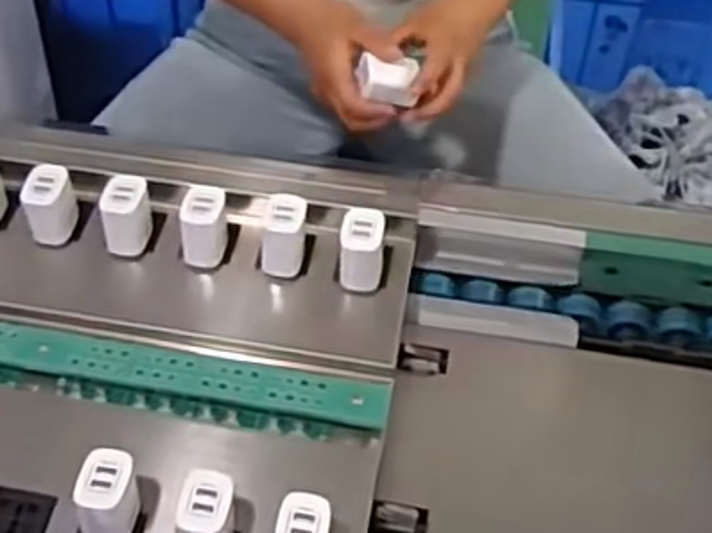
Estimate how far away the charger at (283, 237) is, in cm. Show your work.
Endpoints: (286, 194), (281, 280)
Real span ≈ 6.4 cm
Span in the image = √((286 − 281)² + (280 − 194)²) = 86 px
Focal length ≈ 1060 px
Distance = focal length × real span ÷ span in the image = 1060 × 6.4 ÷ 86 = 78.9 cm
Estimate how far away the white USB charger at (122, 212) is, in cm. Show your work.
Endpoints: (120, 174), (131, 259)
Real span ≈ 6.5 cm
Span in the image = √((131 − 120)² + (259 − 174)²) = 86 px
Distance = focal length × real span ÷ span in the image = 1060 × 6.5 ÷ 86 = 80.1 cm
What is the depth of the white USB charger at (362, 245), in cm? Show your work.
Endpoints: (362, 207), (359, 294)
Real span ≈ 6.4 cm
Span in the image = √((362 − 359)² + (294 − 207)²) = 87 px
Distance = focal length × real span ÷ span in the image = 1060 × 6.4 ÷ 87 = 78.0 cm
